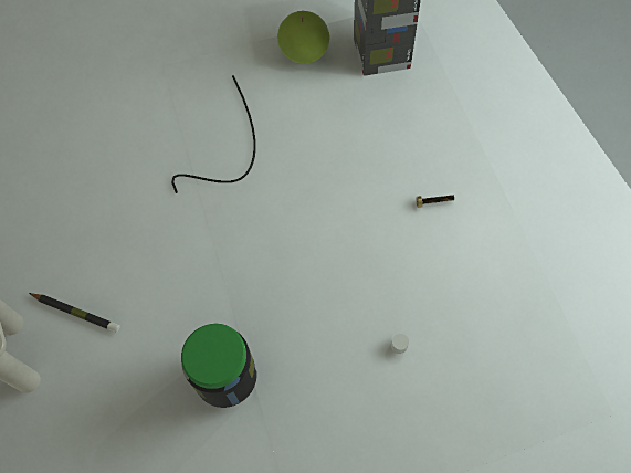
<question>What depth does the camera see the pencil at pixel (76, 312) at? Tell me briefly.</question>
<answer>Roughly 35.2 inches from the viewpoint.</answer>
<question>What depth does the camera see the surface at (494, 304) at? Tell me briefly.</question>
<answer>Roughly 35.1 inches from the viewpoint.</answer>
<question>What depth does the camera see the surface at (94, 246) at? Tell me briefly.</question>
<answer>Roughly 36.9 inches from the viewpoint.</answer>
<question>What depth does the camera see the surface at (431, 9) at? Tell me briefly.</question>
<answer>Roughly 42.5 inches from the viewpoint.</answer>
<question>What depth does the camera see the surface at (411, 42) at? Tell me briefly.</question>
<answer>Roughly 38.6 inches from the viewpoint.</answer>
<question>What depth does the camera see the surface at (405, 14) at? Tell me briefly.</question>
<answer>Roughly 36.5 inches from the viewpoint.</answer>
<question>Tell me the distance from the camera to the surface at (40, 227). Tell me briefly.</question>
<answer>Around 37.4 inches.</answer>
